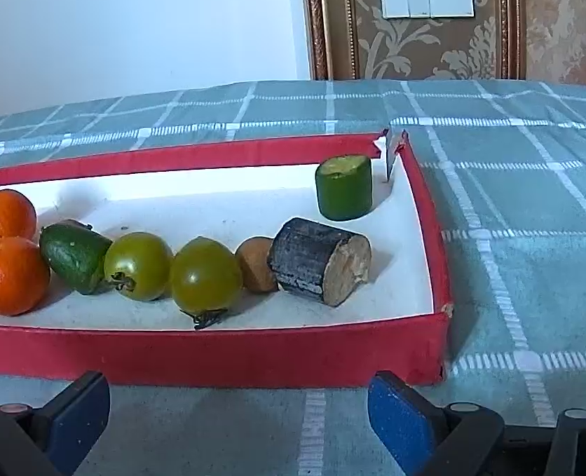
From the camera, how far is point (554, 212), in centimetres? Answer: About 31 centimeters.
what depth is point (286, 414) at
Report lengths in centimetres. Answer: 19 centimeters, roughly.
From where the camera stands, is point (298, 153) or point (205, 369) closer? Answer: Point (205, 369), I think.
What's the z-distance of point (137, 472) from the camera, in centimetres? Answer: About 17 centimeters from the camera.
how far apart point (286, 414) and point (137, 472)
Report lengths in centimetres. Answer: About 6 centimeters.
